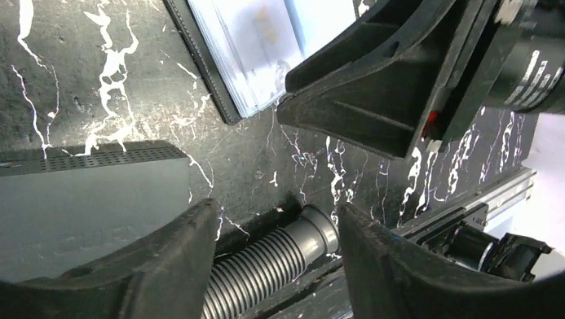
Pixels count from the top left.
- Which one is more in the foreground, the spot at 487,8 or the spot at 289,6?
- the spot at 487,8
- Depth reading at the spot at 562,5 (inches)?
- 6.4 inches
- Which sits further from the lens, the spot at 291,273 or the spot at 368,192?
- the spot at 368,192
- The spot at 10,257 is how far from the camera (inches)?
- 7.8 inches
- Camera-to-spot at 143,162 range (inches)?
- 8.9 inches
- Checking: how far is the spot at 562,5 from the spot at 368,192 (inches)?
- 11.2 inches
